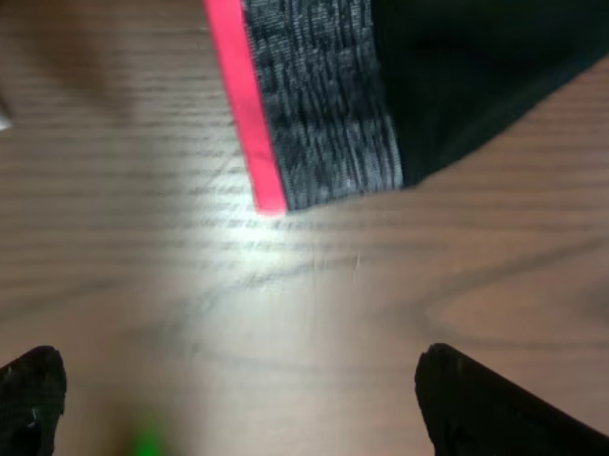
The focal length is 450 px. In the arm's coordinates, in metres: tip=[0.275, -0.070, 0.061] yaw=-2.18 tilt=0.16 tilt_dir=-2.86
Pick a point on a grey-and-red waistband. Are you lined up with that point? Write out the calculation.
Grey-and-red waistband: pixel (316, 87)
Where the gripper would land: (213, 191)
Offset right in the image: about 0.031 m
Offset up in the image: about 0.039 m
Image right, in the arm's axes = (cos(yaw), sin(yaw)) = (cos(-2.18), sin(-2.18)) = (-0.572, -0.820)
Image up, in the arm's axes = (-sin(yaw), cos(yaw)) = (0.820, -0.572)
Move = offset right * image right + offset up * image up = 0.031 * (-0.572, -0.820) + 0.039 * (0.820, -0.572) = (0.014, -0.048) m
Target = tip + move = (0.275, -0.070) + (0.014, -0.048) = (0.289, -0.118) m
Distance to move = sqrt(0.014^2 + (-0.048)^2) = 0.050 m
Lined up (within 0.02 m)? 0.050 >= 0.02, so no
